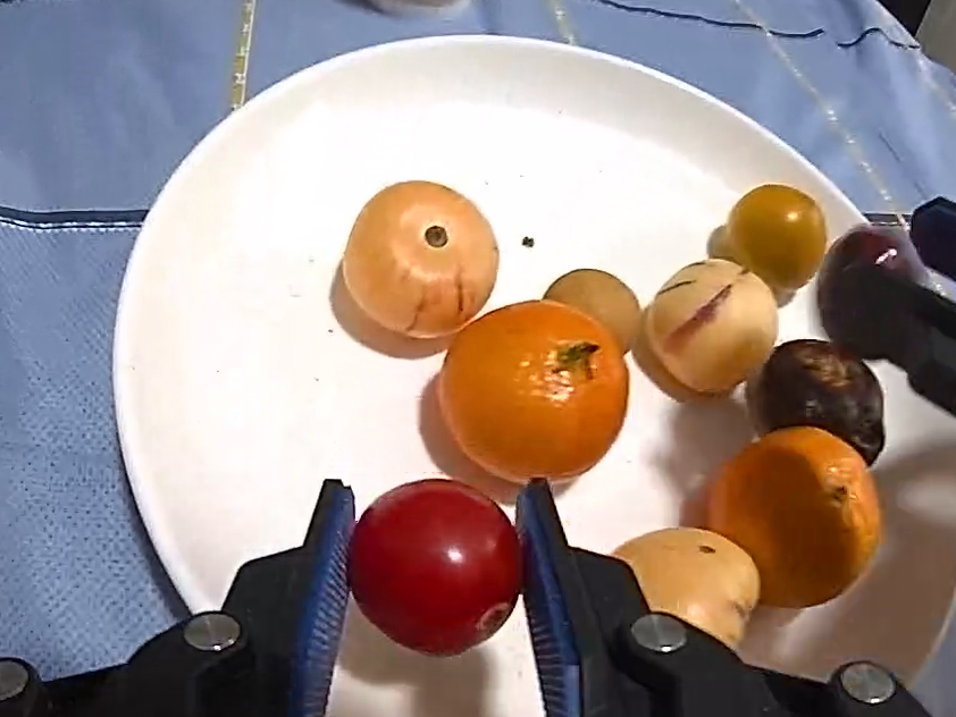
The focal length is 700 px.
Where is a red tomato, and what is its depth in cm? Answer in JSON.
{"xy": [433, 557], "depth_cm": 10.4}
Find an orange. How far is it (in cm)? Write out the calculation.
Location: (534, 384)
Endpoints: (438, 398), (628, 382)
Size in the image = sqrt((628 - 438)**2 + (398 - 382)**2) = 191 px
True size ~ 4.4 cm
Distance from the camera = focal length * true size / size in the image = 700 * 4.4 / 191 = 16.1 cm
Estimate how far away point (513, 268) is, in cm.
21.8
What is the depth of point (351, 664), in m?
0.133
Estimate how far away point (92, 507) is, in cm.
15.9
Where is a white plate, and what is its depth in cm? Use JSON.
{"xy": [250, 394], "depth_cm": 16.9}
